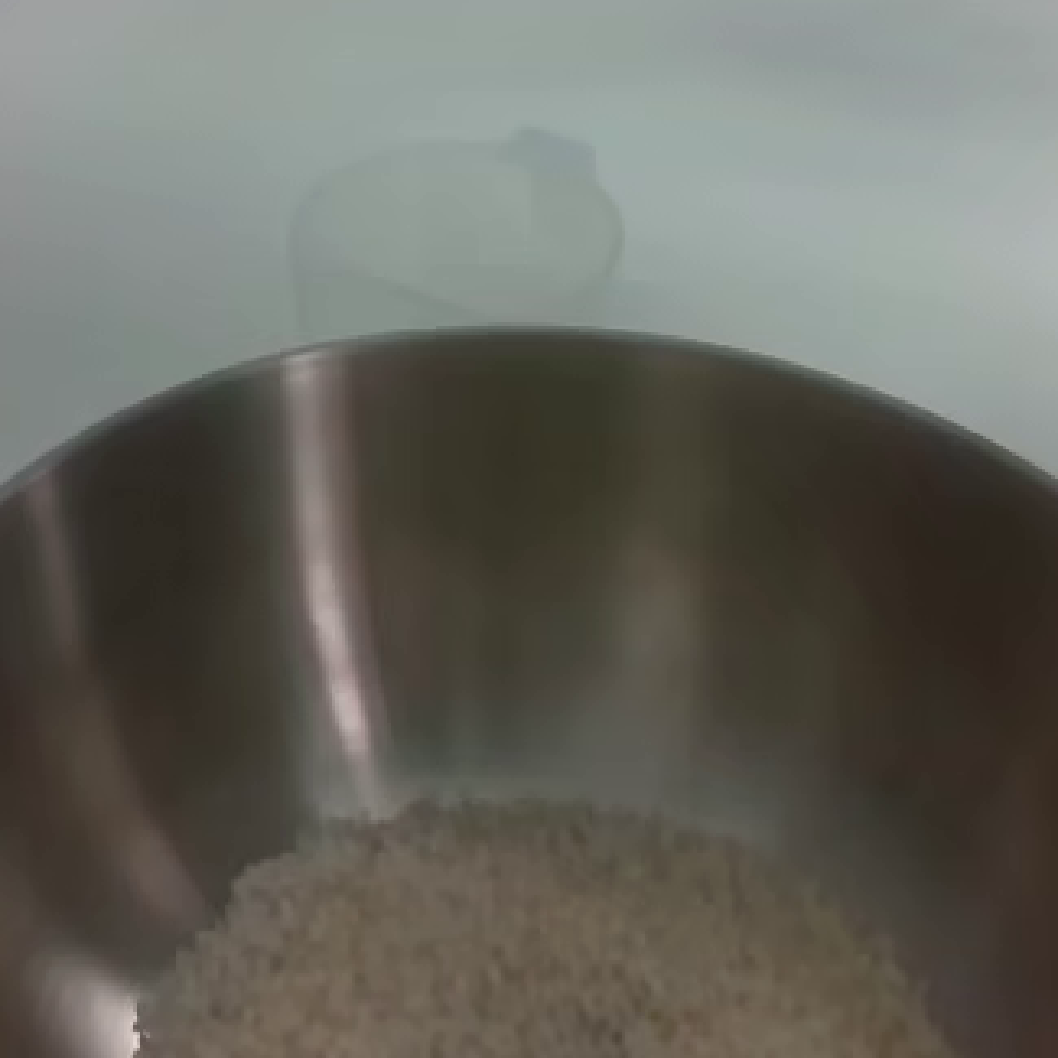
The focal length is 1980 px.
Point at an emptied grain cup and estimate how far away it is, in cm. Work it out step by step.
Position in the image: (454, 232)
Endpoints: (292, 246), (620, 220)
Size in pixels = √((620 - 292)² + (246 - 220)²) = 329 px
True size ≈ 9.3 cm
Distance = focal length × true size / size in pixels = 1980 × 9.3 / 329 = 56.0 cm
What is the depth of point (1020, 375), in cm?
50.0
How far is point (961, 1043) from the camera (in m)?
0.345
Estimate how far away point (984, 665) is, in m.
0.354
